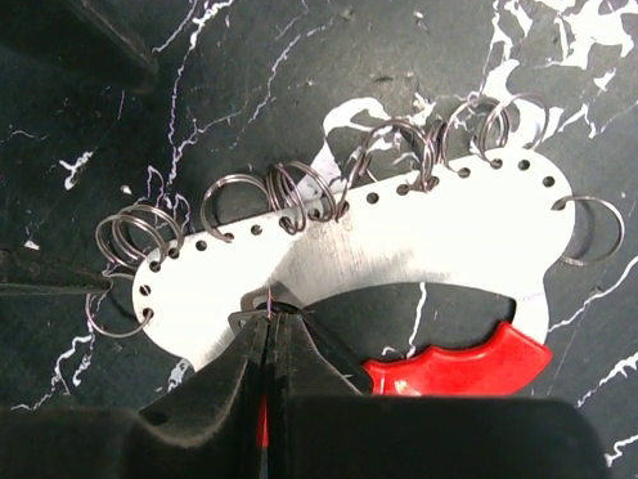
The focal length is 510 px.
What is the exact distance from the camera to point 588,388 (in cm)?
17.6

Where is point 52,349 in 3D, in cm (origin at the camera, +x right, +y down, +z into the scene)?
(-10.1, 4.1, 18.4)

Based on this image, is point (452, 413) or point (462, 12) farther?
point (462, 12)

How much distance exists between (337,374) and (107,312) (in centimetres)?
11.8

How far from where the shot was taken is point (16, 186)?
0.574 ft

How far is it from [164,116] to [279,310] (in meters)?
0.08

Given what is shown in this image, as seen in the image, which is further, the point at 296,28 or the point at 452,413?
the point at 296,28

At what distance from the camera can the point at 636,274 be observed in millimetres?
169

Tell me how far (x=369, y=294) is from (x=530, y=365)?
0.193ft

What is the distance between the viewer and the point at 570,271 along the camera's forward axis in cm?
17.0

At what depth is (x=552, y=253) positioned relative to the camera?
168 millimetres

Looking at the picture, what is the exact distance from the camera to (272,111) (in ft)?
0.55

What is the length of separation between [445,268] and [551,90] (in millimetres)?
64

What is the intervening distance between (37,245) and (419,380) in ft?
0.47

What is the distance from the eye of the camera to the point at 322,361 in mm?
102

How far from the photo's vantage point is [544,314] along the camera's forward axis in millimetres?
171

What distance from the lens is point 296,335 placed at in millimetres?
119

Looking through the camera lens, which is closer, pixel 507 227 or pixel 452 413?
pixel 452 413

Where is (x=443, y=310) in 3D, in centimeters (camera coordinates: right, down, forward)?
(4.2, 2.5, 17.4)

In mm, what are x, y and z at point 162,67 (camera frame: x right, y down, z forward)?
(-51, -56, 167)

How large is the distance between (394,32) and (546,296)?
9.9cm
